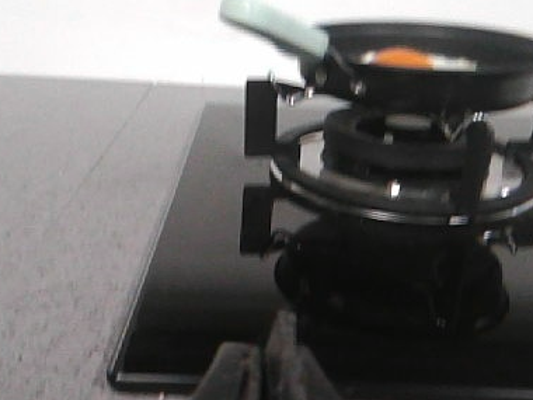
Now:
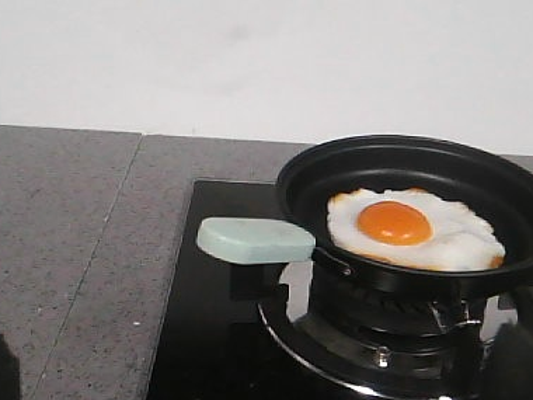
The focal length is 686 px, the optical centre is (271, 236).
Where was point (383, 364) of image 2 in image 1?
[394, 193]
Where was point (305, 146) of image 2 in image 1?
hidden
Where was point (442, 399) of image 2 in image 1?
[452, 219]
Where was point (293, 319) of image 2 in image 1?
[306, 171]
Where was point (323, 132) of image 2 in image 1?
hidden
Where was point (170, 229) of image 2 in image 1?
[183, 132]
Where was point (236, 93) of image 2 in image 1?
[243, 38]
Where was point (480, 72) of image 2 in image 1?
[475, 13]
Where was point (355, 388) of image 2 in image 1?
[369, 213]
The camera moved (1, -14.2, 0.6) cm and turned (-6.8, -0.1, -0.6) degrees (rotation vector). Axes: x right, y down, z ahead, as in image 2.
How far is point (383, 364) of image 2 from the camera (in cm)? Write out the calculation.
Same point in image 1: (394, 193)
Lens distortion: small
Without the rotation = (394, 193) rotated by (6.8, 0.1, 0.6) degrees = (398, 112)
Parallax in y = 112 - 364 = -252 px
Pixels from centre = 112 - 236 = -124 px
Depth = (focal length × move down - pixels from centre × move ahead) / parallax = (686 × (-14.2) - (-124) × 0.6) / (-252) = (-9741.2 - (-74.4)) / (-252) = -9666.8 / (-252) = 38.4 cm
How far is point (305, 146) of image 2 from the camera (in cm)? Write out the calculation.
Same point in image 1: hidden, so can't triangulate
Estimated depth ≈ 67.4 cm
